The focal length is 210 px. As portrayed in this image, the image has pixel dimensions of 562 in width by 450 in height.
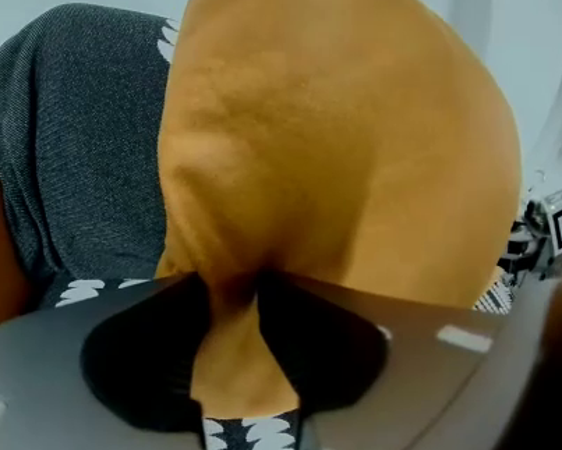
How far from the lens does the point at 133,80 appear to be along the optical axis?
0.126 m

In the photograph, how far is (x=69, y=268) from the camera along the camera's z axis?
0.177m

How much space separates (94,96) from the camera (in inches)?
4.52

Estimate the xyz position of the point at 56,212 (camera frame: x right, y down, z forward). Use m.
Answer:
(-0.222, 0.001, 0.142)

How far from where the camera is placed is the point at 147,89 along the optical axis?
0.445 feet

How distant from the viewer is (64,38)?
7.5cm

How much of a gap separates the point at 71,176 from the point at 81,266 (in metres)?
0.115

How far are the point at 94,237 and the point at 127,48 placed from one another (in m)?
0.196

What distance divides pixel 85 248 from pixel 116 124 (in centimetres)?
14.3

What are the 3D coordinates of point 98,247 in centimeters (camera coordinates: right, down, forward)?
(-19.5, 3.5, 18.2)

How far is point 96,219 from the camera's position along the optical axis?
16.7cm

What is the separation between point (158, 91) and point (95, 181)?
107 mm

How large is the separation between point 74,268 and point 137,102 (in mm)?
207

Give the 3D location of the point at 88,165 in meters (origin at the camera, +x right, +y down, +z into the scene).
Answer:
(-0.176, -0.047, 0.139)

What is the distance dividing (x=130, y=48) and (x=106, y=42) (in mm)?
24

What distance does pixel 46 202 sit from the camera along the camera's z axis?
0.433 ft

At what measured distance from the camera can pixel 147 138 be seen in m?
0.157

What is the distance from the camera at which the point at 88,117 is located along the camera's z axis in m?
0.120
